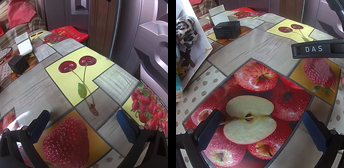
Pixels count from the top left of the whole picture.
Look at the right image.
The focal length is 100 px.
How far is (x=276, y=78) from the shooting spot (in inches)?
5.45

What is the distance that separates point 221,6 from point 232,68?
262mm

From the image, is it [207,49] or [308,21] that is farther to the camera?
[308,21]

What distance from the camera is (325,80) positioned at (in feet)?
0.44

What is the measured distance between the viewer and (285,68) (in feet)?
0.49

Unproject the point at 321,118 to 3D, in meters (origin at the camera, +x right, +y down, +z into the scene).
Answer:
(0.079, 0.044, 0.101)

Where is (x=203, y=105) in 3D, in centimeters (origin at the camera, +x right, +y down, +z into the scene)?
(-7.9, 2.9, 11.8)

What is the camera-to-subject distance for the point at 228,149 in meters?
0.09

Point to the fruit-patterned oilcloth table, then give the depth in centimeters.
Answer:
(257, 44), 19.2 centimeters

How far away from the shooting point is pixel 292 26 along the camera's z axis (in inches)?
9.27

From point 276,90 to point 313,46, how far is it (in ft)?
0.24

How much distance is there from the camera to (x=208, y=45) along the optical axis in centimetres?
16.2

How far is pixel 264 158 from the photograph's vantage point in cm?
8.1

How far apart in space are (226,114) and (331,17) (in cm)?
55.7

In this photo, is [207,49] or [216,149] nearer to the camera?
[216,149]

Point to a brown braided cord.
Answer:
[182,69]

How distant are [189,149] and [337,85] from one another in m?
0.20

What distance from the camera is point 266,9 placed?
51.9 cm

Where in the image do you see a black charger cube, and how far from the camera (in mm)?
[227,30], 196 mm

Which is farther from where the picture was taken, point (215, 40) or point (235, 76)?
point (215, 40)
